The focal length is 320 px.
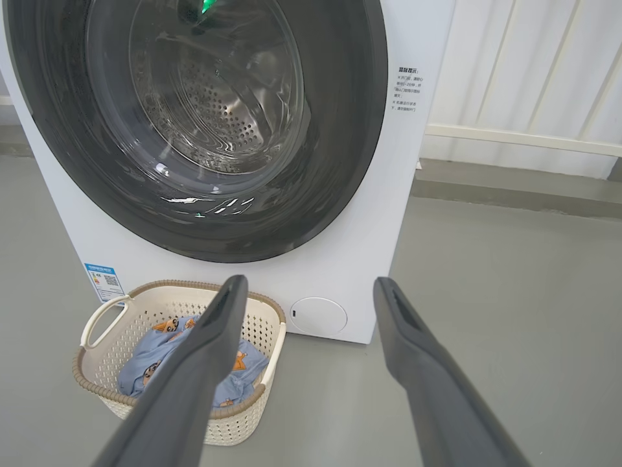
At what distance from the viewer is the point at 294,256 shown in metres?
0.516

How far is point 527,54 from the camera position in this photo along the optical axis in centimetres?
103.0

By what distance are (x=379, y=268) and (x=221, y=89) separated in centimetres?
34.6

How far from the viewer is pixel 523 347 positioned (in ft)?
2.132

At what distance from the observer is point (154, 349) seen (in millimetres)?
518

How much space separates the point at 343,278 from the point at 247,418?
0.243 m

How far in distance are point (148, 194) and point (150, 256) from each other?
0.154 m

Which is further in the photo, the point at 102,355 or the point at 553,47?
the point at 553,47

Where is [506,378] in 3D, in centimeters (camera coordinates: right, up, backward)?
(35.6, -26.4, -58.8)

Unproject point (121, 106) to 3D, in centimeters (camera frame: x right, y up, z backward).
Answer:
(-27.3, 18.3, -44.6)

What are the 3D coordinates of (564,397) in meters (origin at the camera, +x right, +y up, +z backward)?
(0.443, -0.287, -0.558)

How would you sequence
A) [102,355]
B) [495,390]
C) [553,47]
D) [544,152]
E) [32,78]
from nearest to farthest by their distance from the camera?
[32,78], [102,355], [495,390], [553,47], [544,152]

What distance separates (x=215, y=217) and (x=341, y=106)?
0.760 ft

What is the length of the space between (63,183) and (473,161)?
1.370 metres

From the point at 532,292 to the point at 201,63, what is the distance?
34.08 inches

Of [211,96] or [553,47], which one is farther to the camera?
[553,47]

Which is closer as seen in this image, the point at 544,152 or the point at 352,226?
the point at 352,226

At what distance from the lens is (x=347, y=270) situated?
514 mm

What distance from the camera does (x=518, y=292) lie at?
795 mm

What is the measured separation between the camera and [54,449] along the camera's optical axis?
1.447 ft

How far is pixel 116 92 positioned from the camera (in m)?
0.434

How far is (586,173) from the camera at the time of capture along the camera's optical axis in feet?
4.218

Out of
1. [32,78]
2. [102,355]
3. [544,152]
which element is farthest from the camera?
[544,152]
